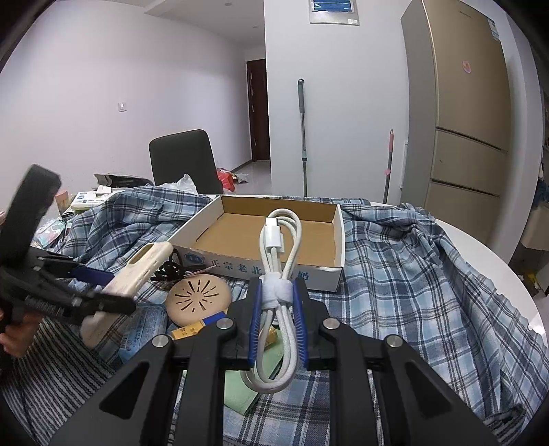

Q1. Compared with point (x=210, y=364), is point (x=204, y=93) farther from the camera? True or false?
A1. true

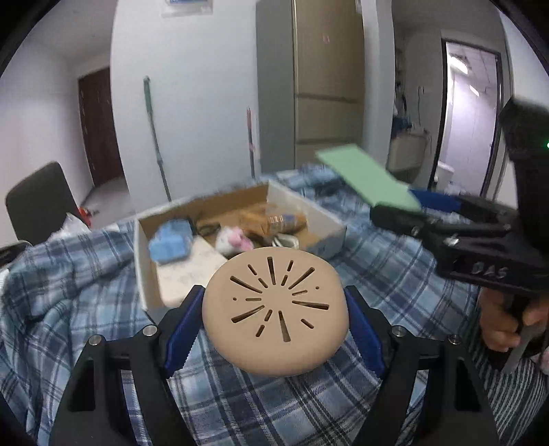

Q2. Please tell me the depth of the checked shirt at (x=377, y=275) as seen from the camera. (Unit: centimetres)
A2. 23.6 cm

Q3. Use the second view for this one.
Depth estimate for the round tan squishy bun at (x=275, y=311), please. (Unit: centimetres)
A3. 9.9 cm

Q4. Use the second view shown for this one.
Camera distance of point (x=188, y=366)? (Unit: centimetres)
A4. 14.7 cm

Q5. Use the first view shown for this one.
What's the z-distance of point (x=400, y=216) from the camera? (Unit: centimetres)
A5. 31.8 cm

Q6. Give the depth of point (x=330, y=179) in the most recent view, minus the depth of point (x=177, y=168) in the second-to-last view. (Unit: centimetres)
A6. -65.8 cm

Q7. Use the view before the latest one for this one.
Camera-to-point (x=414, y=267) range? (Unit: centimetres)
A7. 24.8 cm

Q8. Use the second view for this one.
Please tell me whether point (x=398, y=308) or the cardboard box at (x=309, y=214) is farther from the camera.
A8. the cardboard box at (x=309, y=214)

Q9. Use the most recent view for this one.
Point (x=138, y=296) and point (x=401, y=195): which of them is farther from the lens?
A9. point (x=138, y=296)

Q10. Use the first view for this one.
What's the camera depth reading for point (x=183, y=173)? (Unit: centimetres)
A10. 107.9 cm

